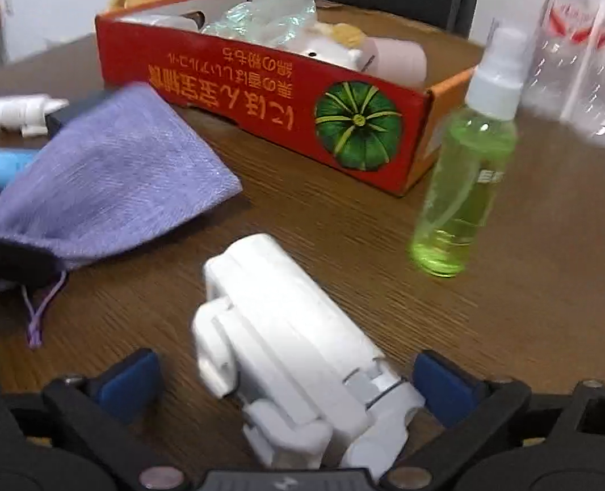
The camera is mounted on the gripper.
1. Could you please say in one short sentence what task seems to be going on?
A gripper seems to be about to pick up a white folding object from the table.
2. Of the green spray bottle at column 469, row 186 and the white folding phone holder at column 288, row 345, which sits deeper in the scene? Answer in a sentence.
That's the green spray bottle.
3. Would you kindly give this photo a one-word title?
Tabletop
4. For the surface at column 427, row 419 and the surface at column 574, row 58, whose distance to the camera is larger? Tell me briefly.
The surface at column 574, row 58.
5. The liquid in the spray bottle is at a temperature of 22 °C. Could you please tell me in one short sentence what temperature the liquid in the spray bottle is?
The liquid in the spray bottle is at 22 °C.
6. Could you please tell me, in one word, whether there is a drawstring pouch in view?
Yes
